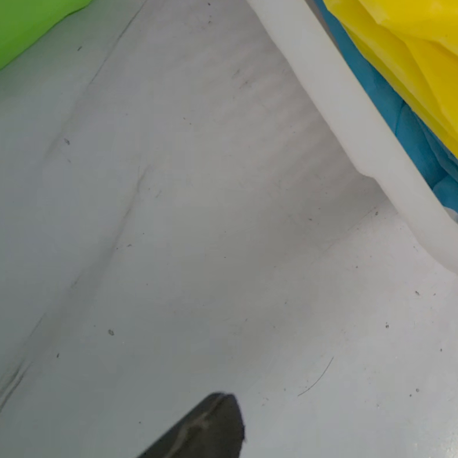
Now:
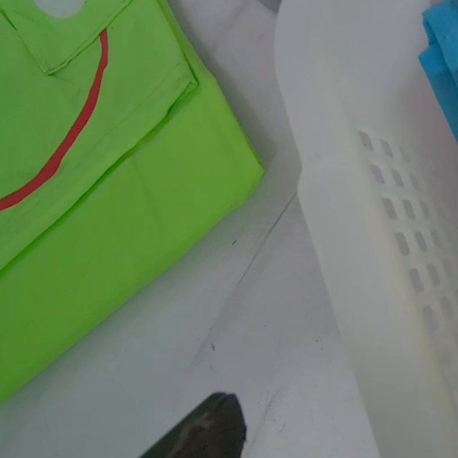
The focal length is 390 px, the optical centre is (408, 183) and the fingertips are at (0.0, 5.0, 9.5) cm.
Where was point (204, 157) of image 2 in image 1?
out of view
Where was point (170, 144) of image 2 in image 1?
out of view
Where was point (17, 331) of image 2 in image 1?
out of view
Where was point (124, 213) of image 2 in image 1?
out of view
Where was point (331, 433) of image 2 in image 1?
[207, 187]
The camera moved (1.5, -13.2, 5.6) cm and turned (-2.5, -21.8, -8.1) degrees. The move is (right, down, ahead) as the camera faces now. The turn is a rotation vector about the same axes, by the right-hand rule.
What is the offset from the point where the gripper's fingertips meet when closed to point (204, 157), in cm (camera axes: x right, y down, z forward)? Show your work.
In image 1: out of view, so can't triangulate
Depth by eye ~ 20.4 cm
Right of the camera ~ -10.7 cm
Down from the camera ~ -1.2 cm
Offset = (right, down, depth) - fingertips = (-10.7, -1.2, 20.4) - (0.0, 5.0, 9.5) = (-10.7, -6.2, 10.9) cm
Between the fingers? no
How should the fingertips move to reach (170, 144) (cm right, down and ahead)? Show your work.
In image 1: out of view, so can't triangulate
Depth by eye ~ 20.8 cm
Right of the camera ~ -12.8 cm
Down from the camera ~ -1.9 cm
Offset = (right, down, depth) - fingertips = (-12.8, -1.9, 20.8) - (0.0, 5.0, 9.5) = (-12.8, -6.9, 11.3) cm
Between the fingers? no
